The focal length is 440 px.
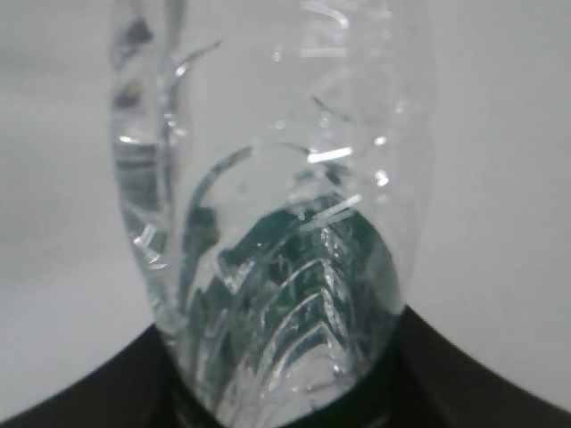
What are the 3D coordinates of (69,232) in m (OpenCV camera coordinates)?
(-0.144, 0.023, 0.290)

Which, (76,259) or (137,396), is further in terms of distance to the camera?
(76,259)

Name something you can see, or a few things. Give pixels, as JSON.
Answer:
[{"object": "bottle", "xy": [268, 205]}]

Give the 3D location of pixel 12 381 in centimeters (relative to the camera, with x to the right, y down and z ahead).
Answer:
(-16.9, 11.3, 27.0)

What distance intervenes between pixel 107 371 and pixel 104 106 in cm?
26.3

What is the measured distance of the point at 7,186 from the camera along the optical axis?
0.251 meters

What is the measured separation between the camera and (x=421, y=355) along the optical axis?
78 millimetres

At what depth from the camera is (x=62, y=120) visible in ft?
0.908

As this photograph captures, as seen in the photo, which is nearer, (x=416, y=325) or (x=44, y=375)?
(x=416, y=325)

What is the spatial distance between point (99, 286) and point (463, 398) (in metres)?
0.302

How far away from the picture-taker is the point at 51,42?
0.865 ft

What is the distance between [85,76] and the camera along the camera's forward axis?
11.29 inches

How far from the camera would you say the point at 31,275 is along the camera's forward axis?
27.1 centimetres

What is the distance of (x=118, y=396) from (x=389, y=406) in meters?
0.049

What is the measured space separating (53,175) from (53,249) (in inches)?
1.88

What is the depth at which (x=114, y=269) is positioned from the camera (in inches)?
12.87

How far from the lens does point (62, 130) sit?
0.911ft
